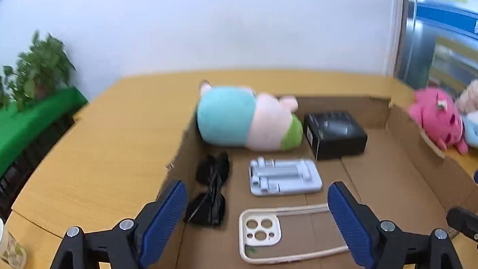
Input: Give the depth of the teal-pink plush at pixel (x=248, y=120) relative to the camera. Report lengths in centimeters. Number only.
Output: 33.6
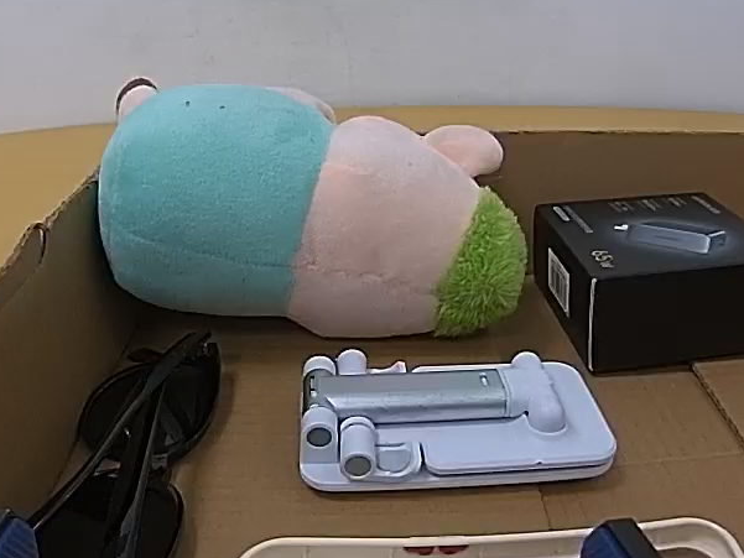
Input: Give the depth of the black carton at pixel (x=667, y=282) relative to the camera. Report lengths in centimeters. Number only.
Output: 28.4
